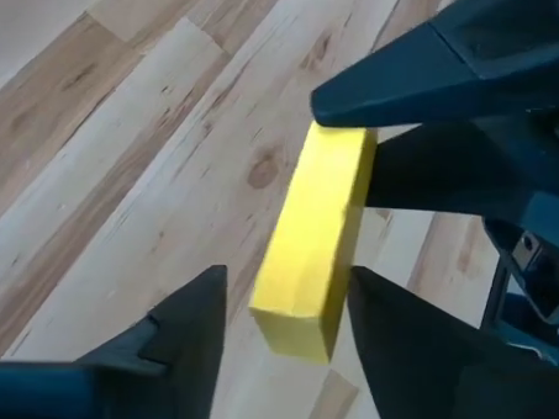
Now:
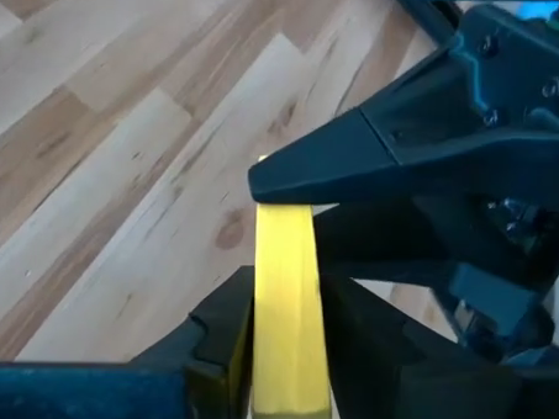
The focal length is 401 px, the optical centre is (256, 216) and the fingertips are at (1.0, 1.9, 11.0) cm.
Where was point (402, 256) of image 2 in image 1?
[469, 187]
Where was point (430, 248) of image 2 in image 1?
[500, 177]
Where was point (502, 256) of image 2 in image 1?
out of view
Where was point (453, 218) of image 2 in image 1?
[524, 145]
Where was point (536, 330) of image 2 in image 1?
out of view
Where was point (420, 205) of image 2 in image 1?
[486, 131]
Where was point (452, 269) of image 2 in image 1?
[525, 199]
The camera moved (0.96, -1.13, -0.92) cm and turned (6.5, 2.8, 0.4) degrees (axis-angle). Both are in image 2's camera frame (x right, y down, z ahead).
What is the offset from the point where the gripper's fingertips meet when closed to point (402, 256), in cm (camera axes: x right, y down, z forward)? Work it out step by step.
Same point in image 1: (469, 187)
Lens distortion: small
Without the rotation = (469, 187) rotated by (-6.5, -2.8, -0.4) degrees = (444, 231)
Parallax in x = 444 − 402 = 42 px
Pixels from centre = 444 − 256 = 188 px
Depth = (focal length × move right − pixels from centre × move ahead) / parallax = (401 × 0.96 − 188 × (-0.92)) / 42 = (384.96 − (-172.96)) / 42 = 557.92 / 42 = 13.3 cm
Right of the camera = (x − centre x) × depth / focal length = (402 − 256) × 13.3 / 401 = 4.8 cm
Down from the camera = (y − centre y) × depth / focal length = (256 − 216) × 13.3 / 401 = 1.3 cm
Offset = (right, down, depth) − fingertips = (4.8, 1.3, 13.3) − (1.0, 1.9, 11.0) = (3.8, -0.6, 2.3) cm
Between the fingers? no
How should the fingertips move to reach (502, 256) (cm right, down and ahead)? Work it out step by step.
Same point in image 1: out of view, so can't triangulate
Depth ≈ 11.9 cm
Right of the camera = (x − centre x) × depth / focal length = (502 − 256) × 11.9 / 401 = 7.3 cm
Down from the camera = (y − centre y) × depth / focal length = (256 − 216) × 11.9 / 401 = 1.2 cm
Offset = (right, down, depth) − fingertips = (7.3, 1.2, 11.9) − (1.0, 1.9, 11.0) = (6.3, -0.7, 0.9) cm
Between the fingers? no
